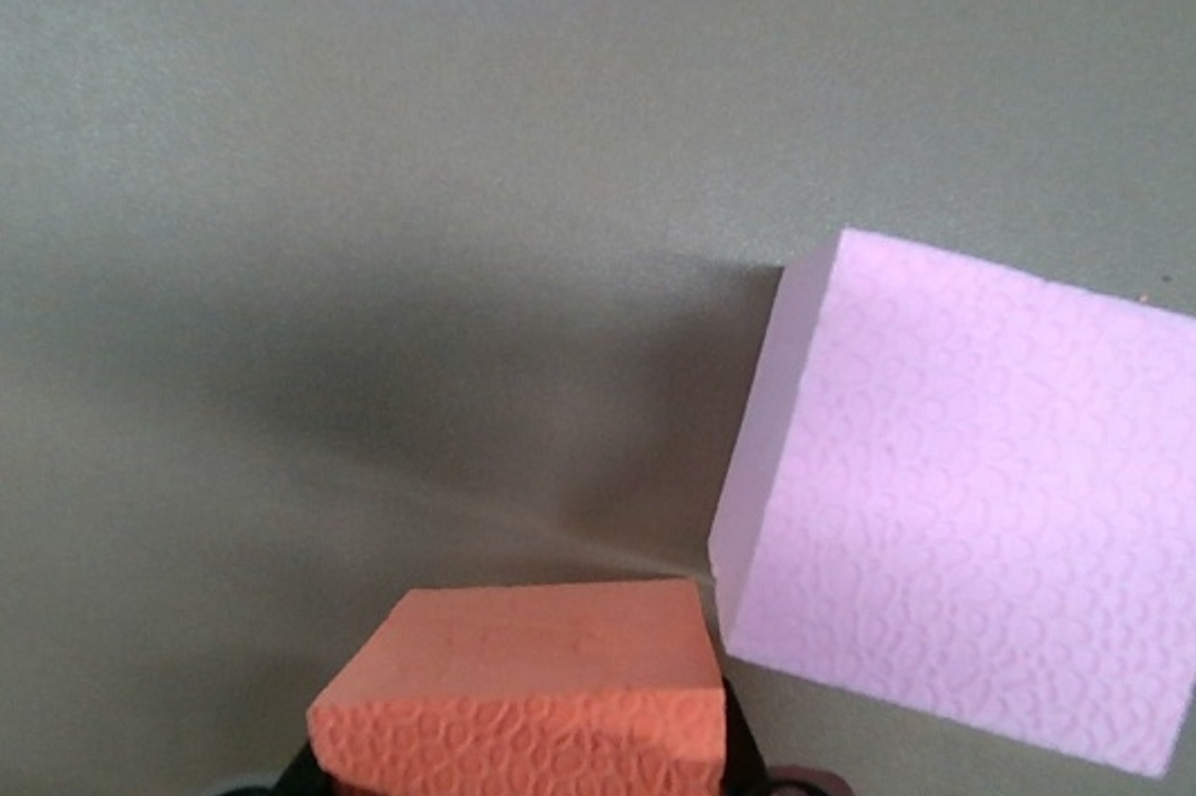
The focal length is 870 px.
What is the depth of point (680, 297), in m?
0.17
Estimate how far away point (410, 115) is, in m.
0.17
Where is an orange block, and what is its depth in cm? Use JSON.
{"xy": [520, 740], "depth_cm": 11.7}
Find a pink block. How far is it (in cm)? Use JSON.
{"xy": [994, 473], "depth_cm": 11.3}
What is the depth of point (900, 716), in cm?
17.6
